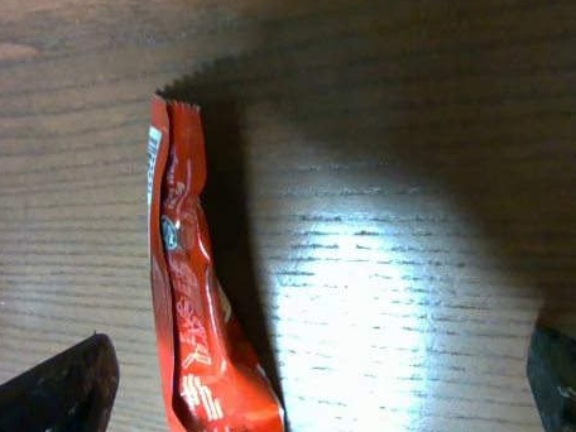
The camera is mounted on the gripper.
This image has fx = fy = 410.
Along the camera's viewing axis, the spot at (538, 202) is 8 cm out.
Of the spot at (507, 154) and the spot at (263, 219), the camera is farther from the spot at (263, 219).
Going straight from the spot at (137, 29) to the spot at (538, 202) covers 10 cm.
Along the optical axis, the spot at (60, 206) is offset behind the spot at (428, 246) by 3 cm.
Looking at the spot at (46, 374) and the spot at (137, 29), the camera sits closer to the spot at (46, 374).
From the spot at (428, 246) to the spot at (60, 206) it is 11 cm.
